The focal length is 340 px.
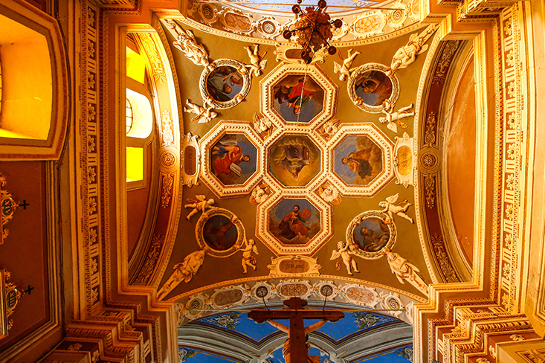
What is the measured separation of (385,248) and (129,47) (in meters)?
9.38

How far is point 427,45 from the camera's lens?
364 inches

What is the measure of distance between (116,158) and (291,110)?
18.8ft

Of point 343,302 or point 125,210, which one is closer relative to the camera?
point 125,210

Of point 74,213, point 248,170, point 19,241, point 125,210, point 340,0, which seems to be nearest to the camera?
point 19,241

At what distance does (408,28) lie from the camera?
9.12 m

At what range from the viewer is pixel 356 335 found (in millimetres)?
11431

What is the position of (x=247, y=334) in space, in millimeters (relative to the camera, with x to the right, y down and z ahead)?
(-794, 5137, 11717)

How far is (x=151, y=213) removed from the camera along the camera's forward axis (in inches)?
419

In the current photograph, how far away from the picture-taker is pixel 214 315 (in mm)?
11043

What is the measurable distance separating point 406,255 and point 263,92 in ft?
21.9

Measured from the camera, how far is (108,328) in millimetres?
6817

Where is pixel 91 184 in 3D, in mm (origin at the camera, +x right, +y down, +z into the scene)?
(-3536, 63, 6999)

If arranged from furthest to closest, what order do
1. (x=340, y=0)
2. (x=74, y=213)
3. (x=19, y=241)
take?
(x=340, y=0), (x=74, y=213), (x=19, y=241)

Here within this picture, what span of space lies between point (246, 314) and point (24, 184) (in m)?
7.75

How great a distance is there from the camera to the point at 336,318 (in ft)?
23.4

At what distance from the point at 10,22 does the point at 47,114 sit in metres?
1.37

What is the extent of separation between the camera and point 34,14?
5.41 metres

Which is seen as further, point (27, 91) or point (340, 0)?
point (340, 0)

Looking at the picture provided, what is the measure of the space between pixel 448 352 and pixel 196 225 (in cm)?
748

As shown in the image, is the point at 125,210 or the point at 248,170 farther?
the point at 248,170

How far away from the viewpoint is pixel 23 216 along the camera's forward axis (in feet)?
18.5

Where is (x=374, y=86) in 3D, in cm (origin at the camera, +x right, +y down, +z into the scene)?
(321, -297, 1057)
